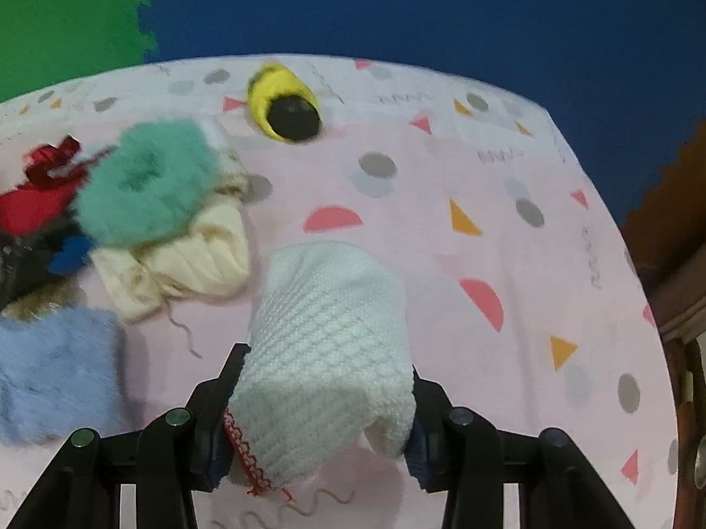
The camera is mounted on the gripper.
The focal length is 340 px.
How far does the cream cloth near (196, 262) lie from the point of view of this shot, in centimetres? 17.1 centimetres
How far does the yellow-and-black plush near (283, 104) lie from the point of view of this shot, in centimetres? 25.7 centimetres
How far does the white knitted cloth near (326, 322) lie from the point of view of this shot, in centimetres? 9.6 centimetres
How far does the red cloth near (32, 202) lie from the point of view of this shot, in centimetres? 17.0 centimetres
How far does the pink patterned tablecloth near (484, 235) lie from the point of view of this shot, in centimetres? 22.6 centimetres
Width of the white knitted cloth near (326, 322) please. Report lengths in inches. 1.9 inches
